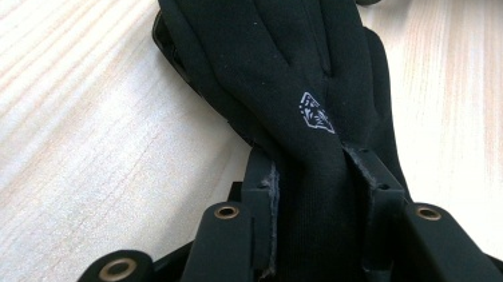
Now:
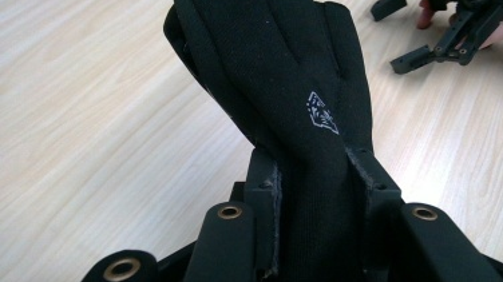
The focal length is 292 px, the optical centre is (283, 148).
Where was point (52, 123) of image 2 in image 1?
out of view
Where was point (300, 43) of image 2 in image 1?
moved
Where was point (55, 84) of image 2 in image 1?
out of view
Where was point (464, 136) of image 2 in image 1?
[487, 108]
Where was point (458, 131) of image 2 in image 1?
[476, 100]
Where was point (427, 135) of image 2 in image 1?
[433, 115]
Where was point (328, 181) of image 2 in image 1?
moved
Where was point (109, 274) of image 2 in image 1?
on the gripper
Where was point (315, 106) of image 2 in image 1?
moved
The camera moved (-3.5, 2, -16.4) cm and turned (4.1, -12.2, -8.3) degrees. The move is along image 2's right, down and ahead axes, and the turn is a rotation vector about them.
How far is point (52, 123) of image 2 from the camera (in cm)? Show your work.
Match in image 1: out of view, so can't triangulate
Estimated depth: about 24.9 cm
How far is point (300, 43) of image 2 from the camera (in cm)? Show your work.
Match in image 1: it moved, so can't triangulate
Estimated depth: about 10.4 cm
